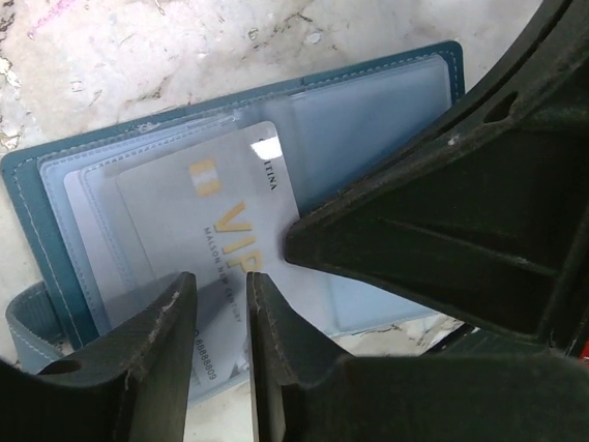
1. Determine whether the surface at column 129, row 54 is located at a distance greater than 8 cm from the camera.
yes
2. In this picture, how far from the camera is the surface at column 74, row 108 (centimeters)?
13.0 cm
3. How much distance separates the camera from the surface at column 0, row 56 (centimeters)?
11.9 cm
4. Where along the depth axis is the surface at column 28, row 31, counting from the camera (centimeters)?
12.1 cm
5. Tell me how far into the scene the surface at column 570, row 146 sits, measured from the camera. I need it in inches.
4.3 in
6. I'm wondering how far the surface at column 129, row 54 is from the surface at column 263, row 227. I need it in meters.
0.070 m
